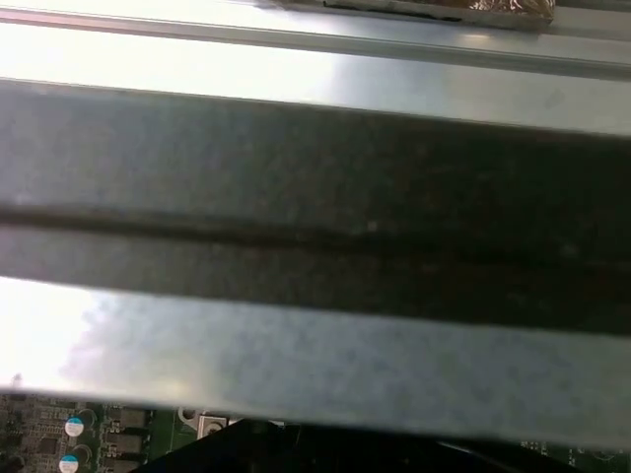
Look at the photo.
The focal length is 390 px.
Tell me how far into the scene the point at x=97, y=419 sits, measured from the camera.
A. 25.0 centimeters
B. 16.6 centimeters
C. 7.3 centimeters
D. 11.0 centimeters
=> B. 16.6 centimeters
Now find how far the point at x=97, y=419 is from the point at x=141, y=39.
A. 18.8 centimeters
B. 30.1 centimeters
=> A. 18.8 centimeters
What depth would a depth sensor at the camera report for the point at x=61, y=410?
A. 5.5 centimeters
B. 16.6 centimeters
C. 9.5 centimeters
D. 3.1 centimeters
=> B. 16.6 centimeters
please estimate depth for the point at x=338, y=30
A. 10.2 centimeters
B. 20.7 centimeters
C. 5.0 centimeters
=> B. 20.7 centimeters
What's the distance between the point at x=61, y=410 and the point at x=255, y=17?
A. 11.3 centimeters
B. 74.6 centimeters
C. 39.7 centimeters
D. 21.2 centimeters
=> D. 21.2 centimeters
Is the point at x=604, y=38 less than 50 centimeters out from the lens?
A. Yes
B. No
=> A. Yes
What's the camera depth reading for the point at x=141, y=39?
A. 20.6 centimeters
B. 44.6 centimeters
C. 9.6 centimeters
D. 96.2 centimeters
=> A. 20.6 centimeters
